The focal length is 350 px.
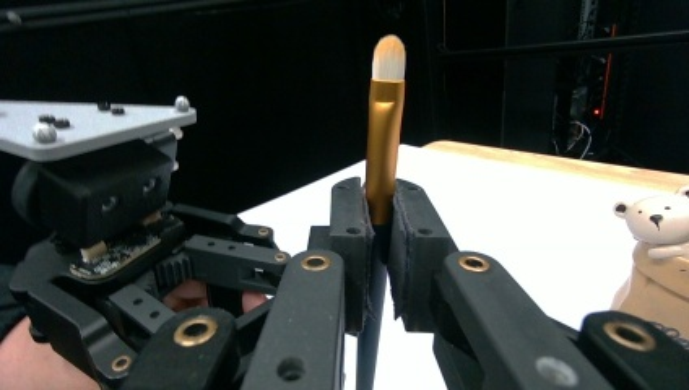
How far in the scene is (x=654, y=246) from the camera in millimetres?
176

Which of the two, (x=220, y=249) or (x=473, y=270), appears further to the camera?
(x=220, y=249)

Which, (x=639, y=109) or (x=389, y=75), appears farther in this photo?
(x=639, y=109)

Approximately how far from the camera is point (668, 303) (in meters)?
0.18

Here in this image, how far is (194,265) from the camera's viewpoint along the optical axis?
170 mm

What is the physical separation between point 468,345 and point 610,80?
204.6 cm

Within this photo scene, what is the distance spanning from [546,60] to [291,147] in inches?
40.25

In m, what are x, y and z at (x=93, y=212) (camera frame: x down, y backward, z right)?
(0.007, -0.136, -0.097)

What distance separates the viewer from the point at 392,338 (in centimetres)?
25.6

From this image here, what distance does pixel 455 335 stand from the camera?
0.236 ft

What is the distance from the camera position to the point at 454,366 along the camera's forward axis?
0.07 metres

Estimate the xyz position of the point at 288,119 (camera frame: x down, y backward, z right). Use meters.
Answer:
(-0.260, -1.217, -0.190)

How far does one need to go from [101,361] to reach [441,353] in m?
0.10

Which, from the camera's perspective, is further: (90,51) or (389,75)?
(90,51)

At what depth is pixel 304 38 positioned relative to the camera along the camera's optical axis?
1.19 metres

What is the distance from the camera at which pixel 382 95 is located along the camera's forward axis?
89 mm

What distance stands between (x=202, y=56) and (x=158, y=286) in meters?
1.00

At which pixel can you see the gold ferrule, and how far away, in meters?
(384, 138), 0.093 meters
